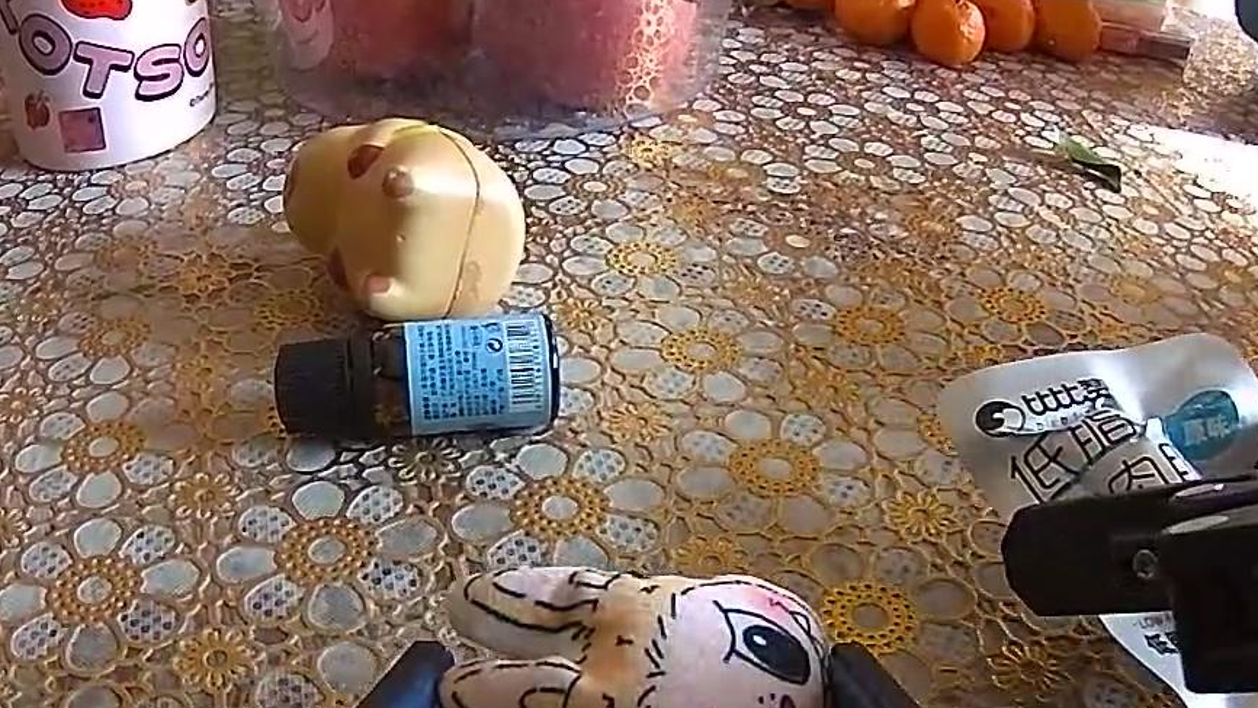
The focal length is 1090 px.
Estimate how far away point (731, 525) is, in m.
0.223
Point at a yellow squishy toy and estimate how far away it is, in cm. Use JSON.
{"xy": [401, 230], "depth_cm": 23.7}
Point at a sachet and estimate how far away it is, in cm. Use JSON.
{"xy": [1101, 412], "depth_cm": 19.5}
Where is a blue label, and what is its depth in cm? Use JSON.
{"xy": [417, 375], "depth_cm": 22.3}
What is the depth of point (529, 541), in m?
0.215
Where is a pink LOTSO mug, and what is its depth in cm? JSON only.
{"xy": [98, 18], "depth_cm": 30.6}
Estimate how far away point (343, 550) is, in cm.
21.1
